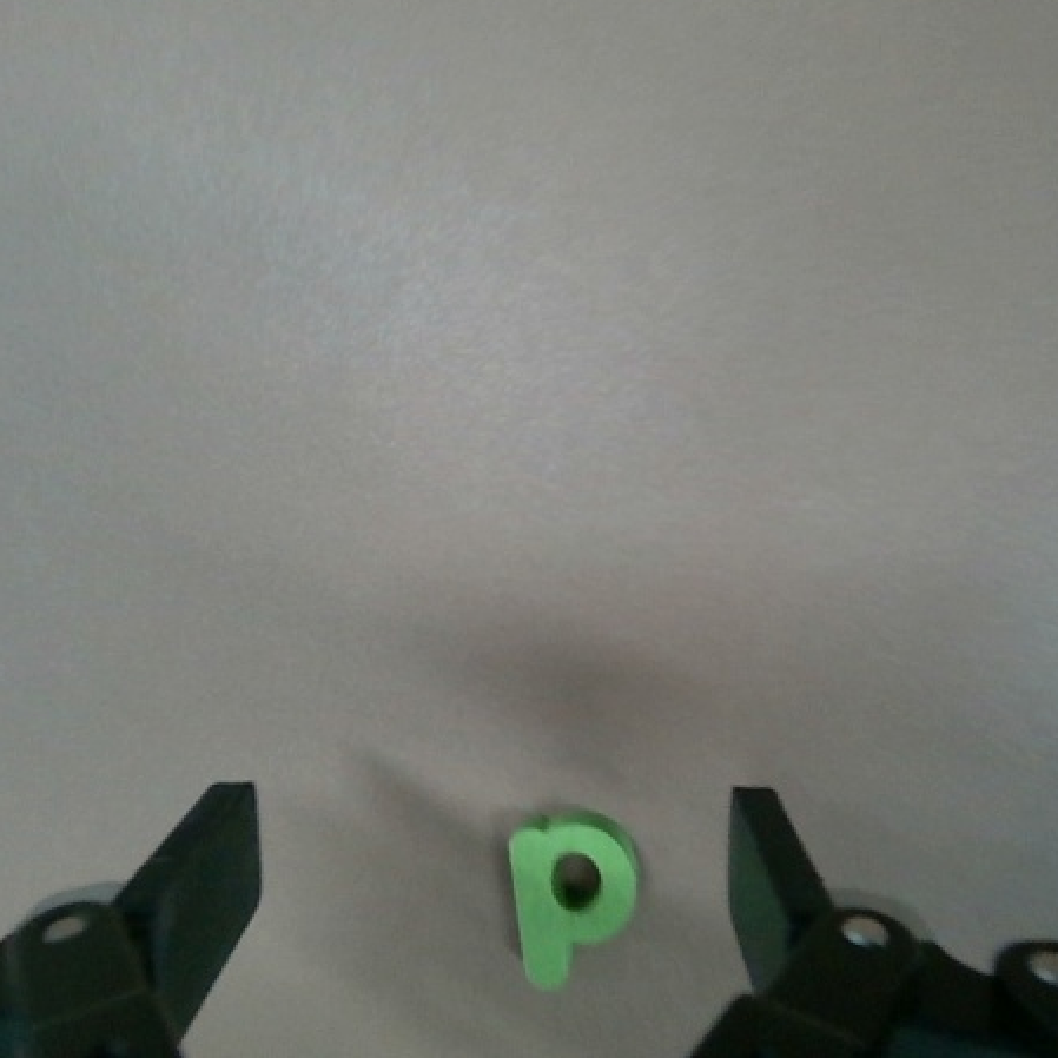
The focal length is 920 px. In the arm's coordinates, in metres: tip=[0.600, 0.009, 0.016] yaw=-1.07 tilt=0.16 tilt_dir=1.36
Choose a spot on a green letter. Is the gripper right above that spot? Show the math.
Green letter: at (571, 858)
Going straight down, the gripper lands at: (514, 805)
Offset right in the image ≈ 0.012 m
Offset up in the image ≈ -0.010 m
Image right, in the arm's axes = (cos(yaw), sin(yaw)) = (cos(-1.07), sin(-1.07)) = (0.480, -0.877)
Image up, in the arm's axes = (-sin(yaw), cos(yaw)) = (0.877, 0.480)
Move = offset right * image right + offset up * image up = 0.012 * (0.480, -0.877) + (-0.010) * (0.877, 0.480) = (-0.003, -0.015) m
Target = tip + move = (0.600, 0.009) + (-0.003, -0.015) = (0.597, -0.006) m
Distance to move = sqrt((-0.003)^2 + (-0.015)^2) = 0.015 m
Lined up (within 0.02 m)? 0.015 < 0.02, so yes
